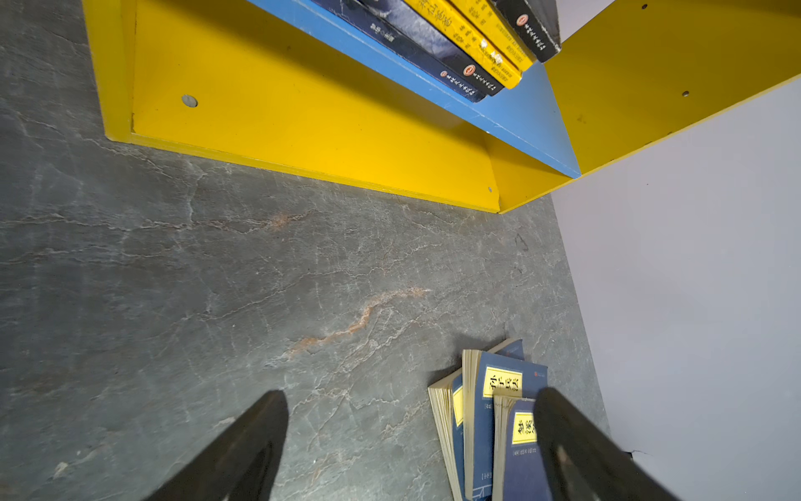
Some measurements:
Q1. If you want to line up with the navy book near (493,374), is it a left or a right move?
(1) right
(2) left
A1. 1

Q2. hmm, the black book near (368,26)... left of my hand or right?
(1) left
(2) right
A2. 1

Q3. The yellow cartoon book near (468,35) is on the left or the right of the end effector?
(1) right
(2) left
A3. 1

Q4. how far do the fingers have to go forward to get to the black book near (368,26)
(1) 6.3cm
(2) 12.6cm
A4. 2

